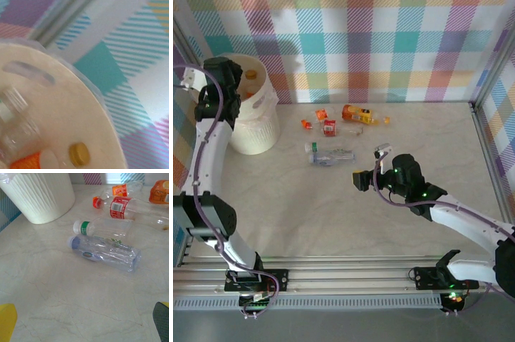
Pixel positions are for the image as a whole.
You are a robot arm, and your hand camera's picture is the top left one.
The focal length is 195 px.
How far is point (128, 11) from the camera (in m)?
0.32
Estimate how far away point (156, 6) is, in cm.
29.4
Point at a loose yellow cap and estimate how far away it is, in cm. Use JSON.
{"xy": [79, 154], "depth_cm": 31.0}
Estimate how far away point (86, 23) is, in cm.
35.9
